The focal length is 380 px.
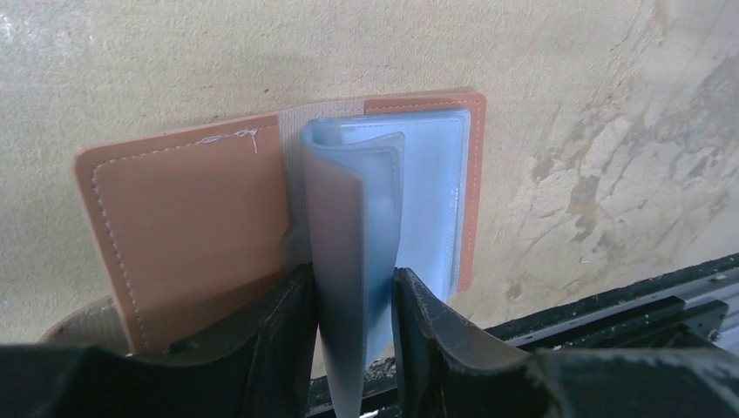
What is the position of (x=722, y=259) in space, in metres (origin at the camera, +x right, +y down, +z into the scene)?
(0.343, 0.049, 0.367)

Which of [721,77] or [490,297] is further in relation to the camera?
[721,77]

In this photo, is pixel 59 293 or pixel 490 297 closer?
pixel 59 293

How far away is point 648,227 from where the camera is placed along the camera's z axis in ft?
0.932

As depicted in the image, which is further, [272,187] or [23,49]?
[272,187]

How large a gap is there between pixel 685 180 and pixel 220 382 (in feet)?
1.144

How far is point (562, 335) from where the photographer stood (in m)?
0.287

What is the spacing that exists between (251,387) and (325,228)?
68 mm

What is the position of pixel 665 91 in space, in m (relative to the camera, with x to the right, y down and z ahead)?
(0.183, -0.075, 0.234)

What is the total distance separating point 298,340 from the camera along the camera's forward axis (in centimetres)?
10.9

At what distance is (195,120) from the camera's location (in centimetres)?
12.9

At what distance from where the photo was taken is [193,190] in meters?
0.132

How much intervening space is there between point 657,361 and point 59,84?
15.0cm

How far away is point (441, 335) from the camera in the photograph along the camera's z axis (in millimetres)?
79

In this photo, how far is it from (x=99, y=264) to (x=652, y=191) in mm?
329

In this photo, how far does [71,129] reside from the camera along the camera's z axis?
0.115 meters

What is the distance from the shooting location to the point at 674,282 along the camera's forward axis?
0.339 m

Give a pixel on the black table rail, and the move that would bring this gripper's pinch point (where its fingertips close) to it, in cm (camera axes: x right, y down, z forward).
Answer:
(610, 322), offset (20.4, 6.9, 16.2)
